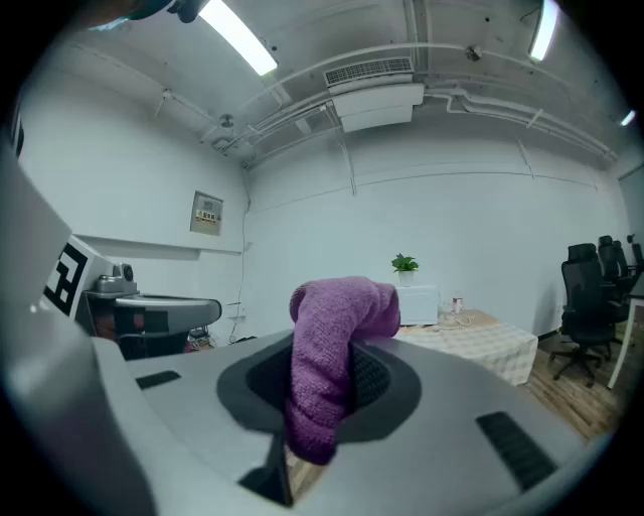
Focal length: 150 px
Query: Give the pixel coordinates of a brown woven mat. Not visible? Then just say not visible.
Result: not visible
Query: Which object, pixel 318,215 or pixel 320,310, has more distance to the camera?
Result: Pixel 318,215
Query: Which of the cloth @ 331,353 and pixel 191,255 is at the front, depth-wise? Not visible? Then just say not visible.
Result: The cloth @ 331,353
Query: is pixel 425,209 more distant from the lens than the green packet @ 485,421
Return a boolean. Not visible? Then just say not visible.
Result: not visible
